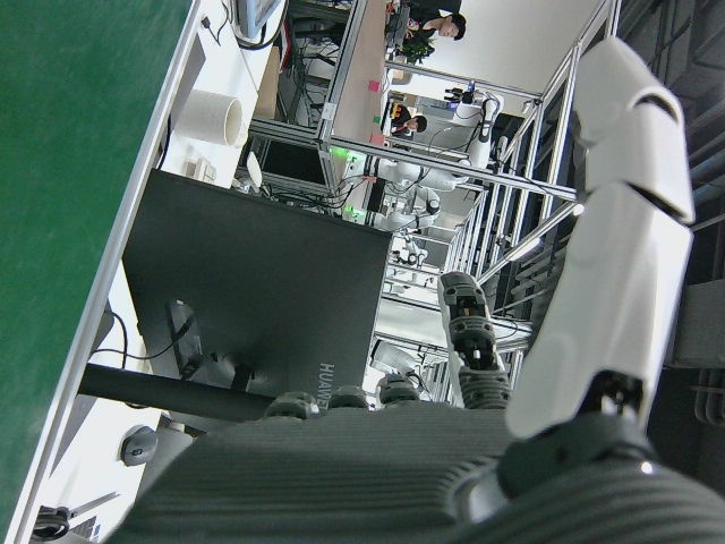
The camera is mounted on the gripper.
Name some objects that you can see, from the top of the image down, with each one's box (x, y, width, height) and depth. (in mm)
black cable: [236, 0, 54, 51], 1085 mm
white paper roll: [174, 90, 73, 55], 868 mm
black monitor: [123, 171, 268, 237], 612 mm
gray computer mouse: [120, 426, 37, 40], 1004 mm

